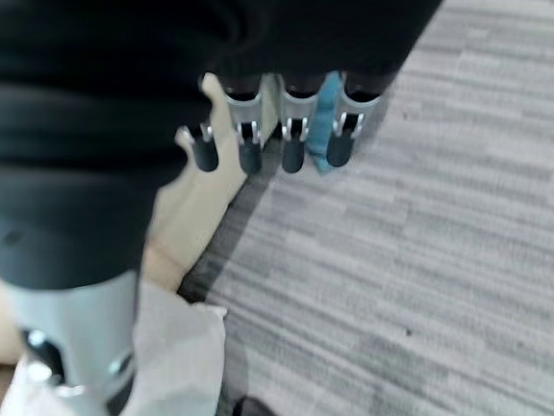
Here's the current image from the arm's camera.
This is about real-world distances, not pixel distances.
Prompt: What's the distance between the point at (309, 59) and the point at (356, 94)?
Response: ~3.9 cm

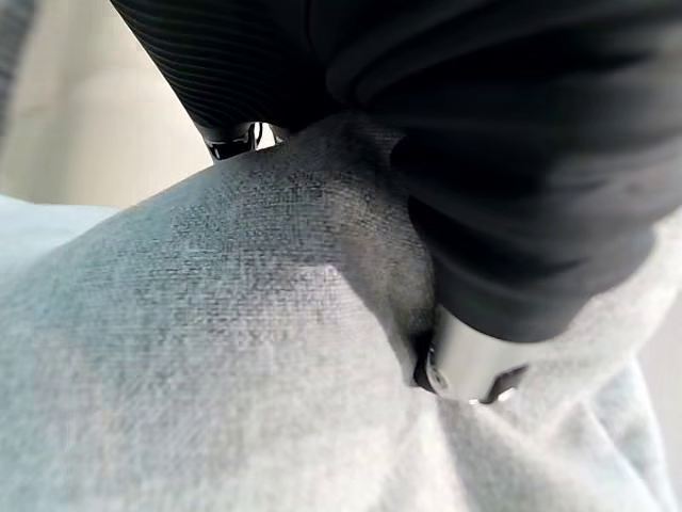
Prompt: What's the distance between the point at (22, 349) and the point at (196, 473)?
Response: ~4.7 cm

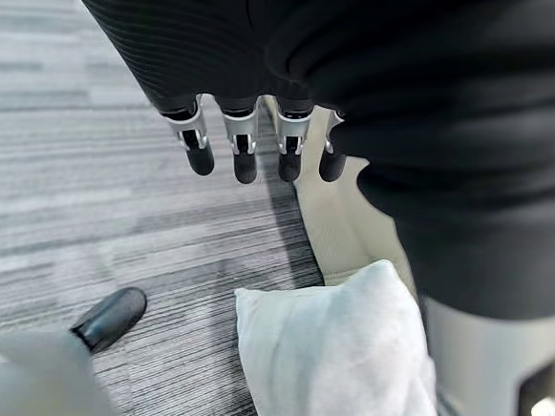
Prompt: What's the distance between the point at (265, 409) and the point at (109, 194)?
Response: ~48.7 cm

